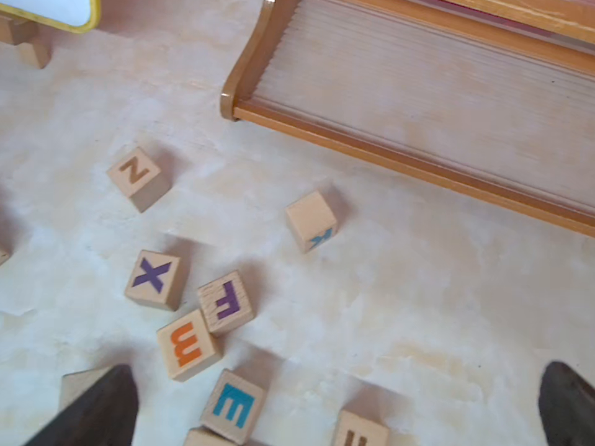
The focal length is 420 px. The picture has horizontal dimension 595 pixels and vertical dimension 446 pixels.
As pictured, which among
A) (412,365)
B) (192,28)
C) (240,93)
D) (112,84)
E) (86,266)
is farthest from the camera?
(192,28)

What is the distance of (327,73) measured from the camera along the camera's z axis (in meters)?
0.396

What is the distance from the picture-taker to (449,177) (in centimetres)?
33.7

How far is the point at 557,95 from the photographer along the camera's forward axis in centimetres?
38.9

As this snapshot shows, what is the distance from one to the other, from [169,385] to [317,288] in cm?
11.5

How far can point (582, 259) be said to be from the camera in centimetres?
33.4

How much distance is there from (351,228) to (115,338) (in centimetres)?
18.5

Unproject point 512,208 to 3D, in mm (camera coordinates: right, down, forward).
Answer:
(179, -12, 332)

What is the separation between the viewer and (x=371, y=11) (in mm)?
425

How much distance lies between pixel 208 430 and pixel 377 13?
38.4 cm

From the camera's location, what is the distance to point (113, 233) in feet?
1.124

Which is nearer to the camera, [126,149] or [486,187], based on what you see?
[486,187]

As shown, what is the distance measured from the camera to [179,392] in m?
0.303

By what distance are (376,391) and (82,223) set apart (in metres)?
0.250

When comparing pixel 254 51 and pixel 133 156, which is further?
pixel 254 51

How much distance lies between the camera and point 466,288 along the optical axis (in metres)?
0.326

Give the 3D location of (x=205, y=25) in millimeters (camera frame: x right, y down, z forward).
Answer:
(-95, -194, 423)

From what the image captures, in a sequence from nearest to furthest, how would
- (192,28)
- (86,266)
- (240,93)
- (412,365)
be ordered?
(412,365) < (86,266) < (240,93) < (192,28)

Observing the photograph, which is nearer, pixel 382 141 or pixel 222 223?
pixel 222 223

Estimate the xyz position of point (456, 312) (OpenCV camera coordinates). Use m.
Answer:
(0.122, 0.061, 0.319)

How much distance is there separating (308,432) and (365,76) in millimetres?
285

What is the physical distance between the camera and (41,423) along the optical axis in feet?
0.978

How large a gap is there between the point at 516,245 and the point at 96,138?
36.9cm
